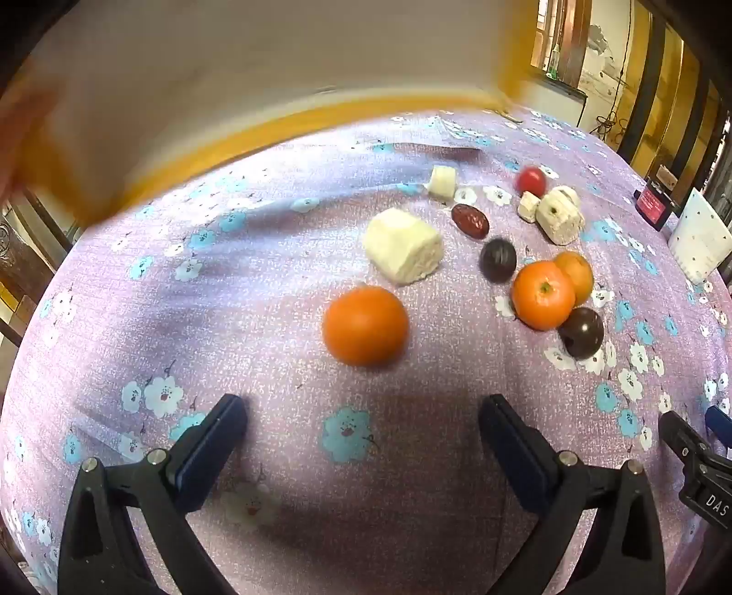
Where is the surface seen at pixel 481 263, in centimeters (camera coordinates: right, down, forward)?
(6.6, -2.8, 14.2)

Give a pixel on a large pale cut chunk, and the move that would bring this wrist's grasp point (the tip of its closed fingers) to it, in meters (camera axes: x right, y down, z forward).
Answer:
(403, 251), offset (0.020, -0.065, -0.002)

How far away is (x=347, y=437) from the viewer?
10.4 cm

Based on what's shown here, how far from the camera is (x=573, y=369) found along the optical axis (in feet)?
0.376

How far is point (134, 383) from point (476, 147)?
0.364 metres

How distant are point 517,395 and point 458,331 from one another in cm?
4.2

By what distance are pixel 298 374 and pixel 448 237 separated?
0.392ft

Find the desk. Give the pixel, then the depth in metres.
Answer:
(284, 238), 0.166 metres

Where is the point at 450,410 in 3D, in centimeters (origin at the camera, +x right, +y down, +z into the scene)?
(3.7, 4.0, 10.9)

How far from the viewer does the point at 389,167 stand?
8.50 inches

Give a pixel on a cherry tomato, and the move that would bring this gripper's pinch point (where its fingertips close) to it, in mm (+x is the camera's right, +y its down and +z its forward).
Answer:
(530, 180), offset (135, -142, 45)

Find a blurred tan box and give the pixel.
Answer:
[229, 69]

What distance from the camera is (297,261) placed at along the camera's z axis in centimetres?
15.5

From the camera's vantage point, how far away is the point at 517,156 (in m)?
0.252

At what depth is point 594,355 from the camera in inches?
4.57

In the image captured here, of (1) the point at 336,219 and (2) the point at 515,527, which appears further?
(1) the point at 336,219

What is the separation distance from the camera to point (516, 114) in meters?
0.388

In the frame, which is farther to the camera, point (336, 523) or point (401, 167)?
point (401, 167)

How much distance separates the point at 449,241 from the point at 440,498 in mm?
139

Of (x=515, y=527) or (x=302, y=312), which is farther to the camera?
(x=302, y=312)

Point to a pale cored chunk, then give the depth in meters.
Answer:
[560, 219], 0.147 meters

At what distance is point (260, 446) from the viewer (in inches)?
3.95

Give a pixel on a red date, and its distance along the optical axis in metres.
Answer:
[470,221], 0.159 metres
